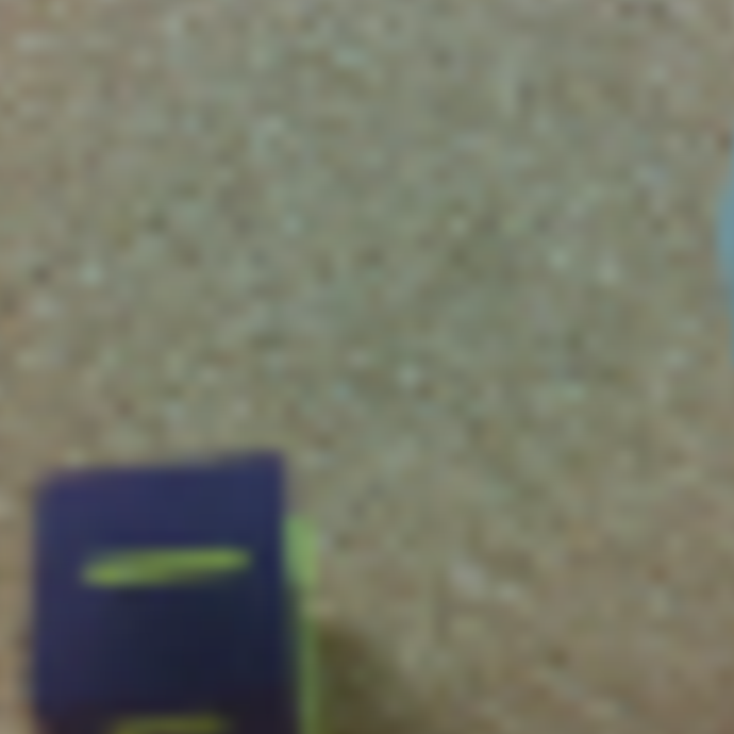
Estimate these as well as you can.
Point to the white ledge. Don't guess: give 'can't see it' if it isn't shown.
can't see it
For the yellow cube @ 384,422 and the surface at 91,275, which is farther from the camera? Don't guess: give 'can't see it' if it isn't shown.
can't see it
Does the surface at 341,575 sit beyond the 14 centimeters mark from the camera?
Yes
